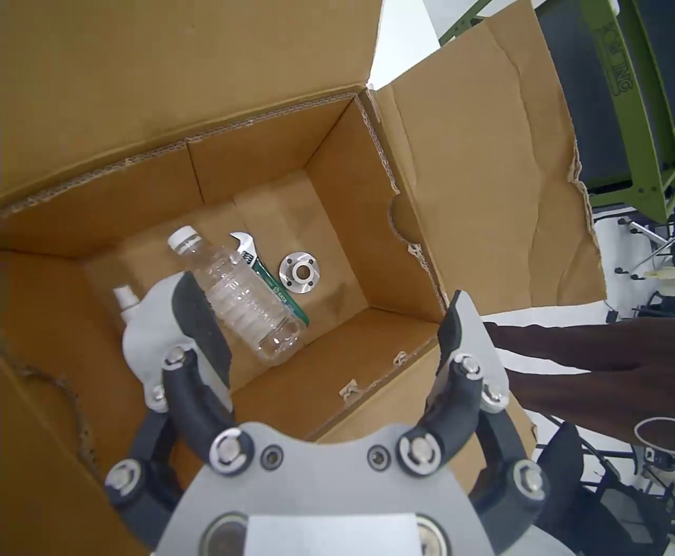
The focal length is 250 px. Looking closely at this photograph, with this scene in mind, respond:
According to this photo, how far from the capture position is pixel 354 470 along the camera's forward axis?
0.179 feet

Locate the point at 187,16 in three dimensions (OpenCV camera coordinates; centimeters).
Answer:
(-6.5, -12.3, 10.5)

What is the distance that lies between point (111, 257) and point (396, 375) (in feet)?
1.038

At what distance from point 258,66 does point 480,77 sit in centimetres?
15.7

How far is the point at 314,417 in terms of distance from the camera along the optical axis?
0.693 feet

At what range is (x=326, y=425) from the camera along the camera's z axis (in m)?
0.199

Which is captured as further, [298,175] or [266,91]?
[298,175]

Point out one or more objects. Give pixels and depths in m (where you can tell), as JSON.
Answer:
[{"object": "round metal flange", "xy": [299, 274], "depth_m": 0.327}, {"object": "clear plastic bottle", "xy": [247, 307]}, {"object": "green-handled wrench", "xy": [266, 279], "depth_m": 0.311}, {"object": "small white bottle", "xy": [121, 298], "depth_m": 0.243}]

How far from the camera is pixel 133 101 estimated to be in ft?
0.406

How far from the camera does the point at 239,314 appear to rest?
28.6cm

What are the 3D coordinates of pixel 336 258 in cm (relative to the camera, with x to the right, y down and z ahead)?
(1.2, -3.2, 35.3)

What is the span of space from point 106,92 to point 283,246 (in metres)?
0.225

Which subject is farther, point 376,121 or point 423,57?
point 423,57

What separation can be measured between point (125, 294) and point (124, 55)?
0.213m

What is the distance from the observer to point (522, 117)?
0.564 feet

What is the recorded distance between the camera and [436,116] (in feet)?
0.643

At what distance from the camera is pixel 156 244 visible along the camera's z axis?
0.276m
